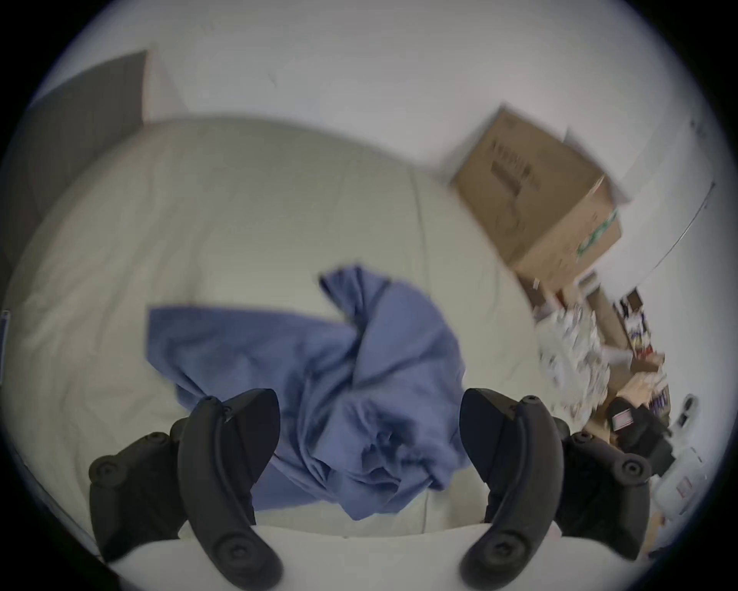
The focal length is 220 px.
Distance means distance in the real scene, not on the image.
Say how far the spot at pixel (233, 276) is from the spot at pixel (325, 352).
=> 0.171 m
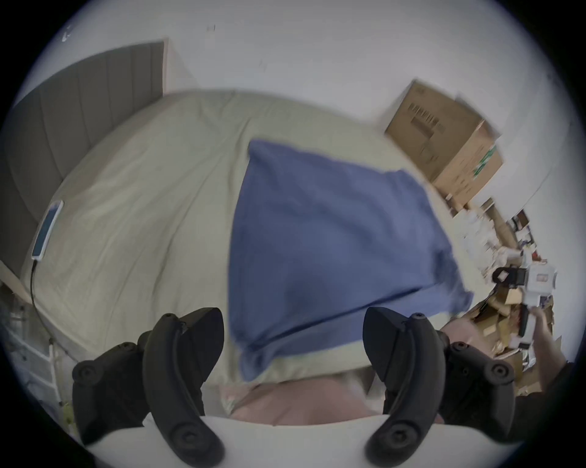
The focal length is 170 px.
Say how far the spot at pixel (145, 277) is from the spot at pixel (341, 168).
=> 0.511 m
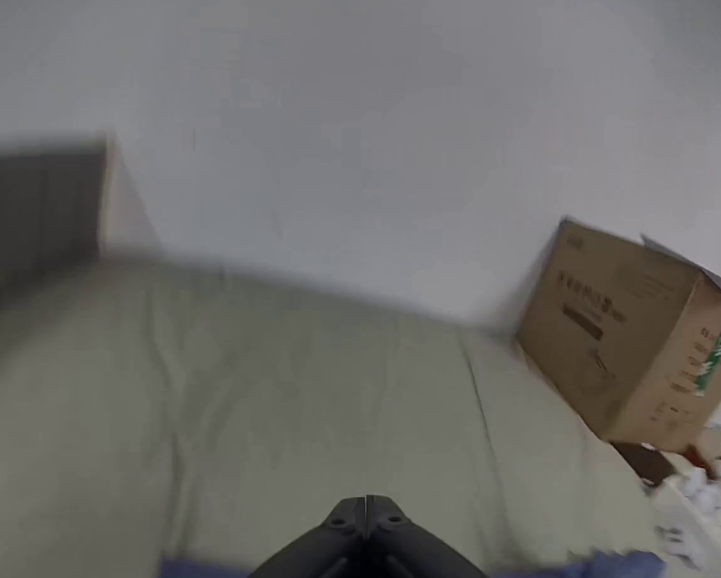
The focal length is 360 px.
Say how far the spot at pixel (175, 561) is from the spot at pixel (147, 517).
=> 0.058 m
